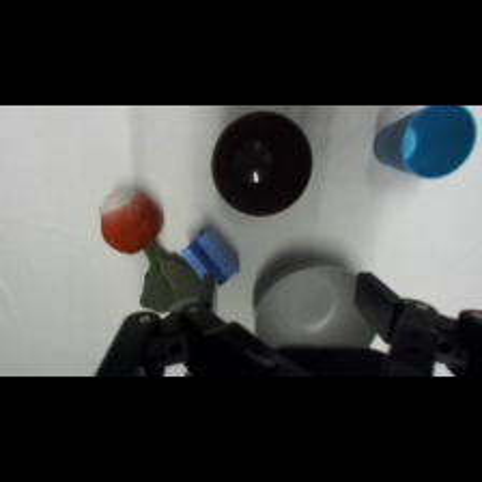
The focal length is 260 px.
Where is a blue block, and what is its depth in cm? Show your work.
Location: (209, 257)
Edges: (193, 238), (231, 276)
Apparent size = √((231 - 193)² + (276 - 238)²) = 54 px
Actual size ≈ 7.2 cm
Depth = focal length · actual size / apparent size = 260 · 7.2 / 54 = 34.7 cm
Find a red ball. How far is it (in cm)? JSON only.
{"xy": [132, 220], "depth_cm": 31.8}
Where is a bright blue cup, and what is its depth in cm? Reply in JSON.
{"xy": [424, 140], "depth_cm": 33.9}
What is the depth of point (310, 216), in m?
0.386
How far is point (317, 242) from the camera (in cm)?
39.8
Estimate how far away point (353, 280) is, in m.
0.373
